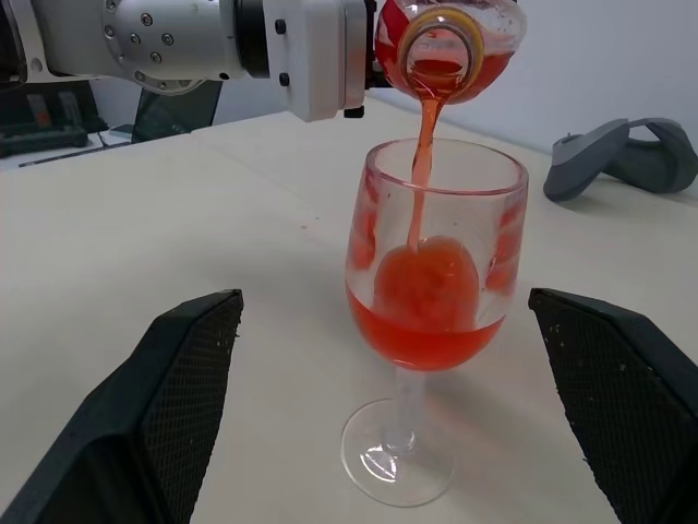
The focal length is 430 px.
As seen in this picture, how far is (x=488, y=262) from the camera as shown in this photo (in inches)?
6.07

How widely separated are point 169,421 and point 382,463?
0.208 meters

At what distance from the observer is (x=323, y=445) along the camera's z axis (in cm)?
25.2

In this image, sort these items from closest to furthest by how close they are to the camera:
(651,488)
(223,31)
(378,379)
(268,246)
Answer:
(651,488), (223,31), (378,379), (268,246)

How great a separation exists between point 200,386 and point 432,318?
0.104 meters

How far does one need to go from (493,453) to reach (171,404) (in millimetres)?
236

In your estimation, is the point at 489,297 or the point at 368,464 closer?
the point at 489,297

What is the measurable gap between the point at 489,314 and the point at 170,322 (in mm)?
125

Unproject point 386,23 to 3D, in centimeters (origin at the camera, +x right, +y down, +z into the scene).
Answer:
(1.6, -8.8, 15.9)

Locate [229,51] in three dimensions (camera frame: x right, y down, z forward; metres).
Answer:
(-0.058, -0.107, 0.220)

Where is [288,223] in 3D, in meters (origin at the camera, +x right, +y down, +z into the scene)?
(-0.057, -0.040, 0.459)

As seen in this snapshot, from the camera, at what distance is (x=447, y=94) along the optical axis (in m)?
0.165

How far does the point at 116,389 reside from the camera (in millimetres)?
61

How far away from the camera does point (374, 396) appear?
28.1cm

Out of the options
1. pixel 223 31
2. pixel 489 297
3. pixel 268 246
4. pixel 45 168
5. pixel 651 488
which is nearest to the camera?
pixel 651 488

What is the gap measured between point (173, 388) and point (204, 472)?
21mm

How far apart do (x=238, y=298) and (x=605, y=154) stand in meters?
0.498

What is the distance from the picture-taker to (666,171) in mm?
512

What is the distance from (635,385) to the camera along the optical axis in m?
0.067

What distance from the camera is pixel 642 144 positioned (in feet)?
1.657

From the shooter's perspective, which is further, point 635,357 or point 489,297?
point 489,297

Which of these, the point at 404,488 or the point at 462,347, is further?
the point at 404,488

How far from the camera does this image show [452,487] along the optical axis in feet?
0.764
